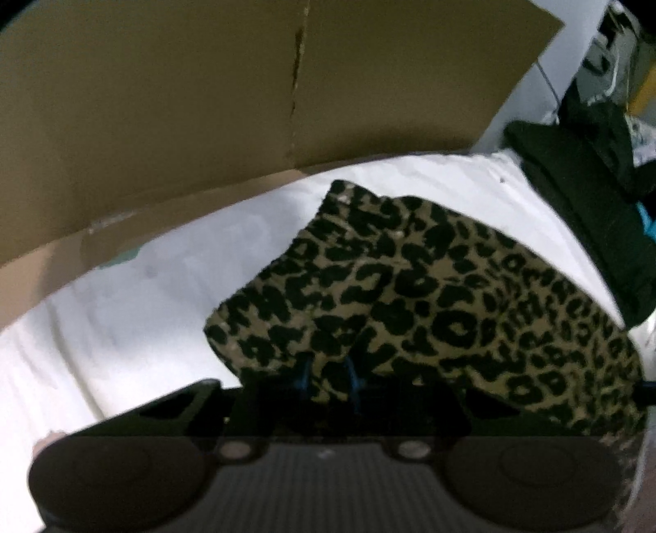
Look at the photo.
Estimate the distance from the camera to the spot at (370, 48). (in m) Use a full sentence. Seen from the camera, the spot at (370, 48) lies at a depth of 0.184 m.
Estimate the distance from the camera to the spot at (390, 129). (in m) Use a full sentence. Seen from the camera, the spot at (390, 129) lies at a depth of 0.268 m.
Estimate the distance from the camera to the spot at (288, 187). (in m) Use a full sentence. Seen from the camera, the spot at (288, 187) lies at a depth of 0.225 m.
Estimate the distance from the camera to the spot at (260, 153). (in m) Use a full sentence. Seen from the camera, the spot at (260, 153) lies at a depth of 0.259 m.
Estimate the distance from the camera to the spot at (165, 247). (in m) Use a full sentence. Seen from the camera, the spot at (165, 247) lies at a depth of 0.188 m.
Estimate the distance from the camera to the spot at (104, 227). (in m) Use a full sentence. Seen from the camera, the spot at (104, 227) lies at a depth of 0.205 m.
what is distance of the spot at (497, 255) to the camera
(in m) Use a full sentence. The depth of the spot at (497, 255) is 0.184 m.
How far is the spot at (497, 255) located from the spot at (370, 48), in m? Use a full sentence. Taking depth into account, the spot at (497, 255) and the spot at (370, 48) are 0.193 m apart.
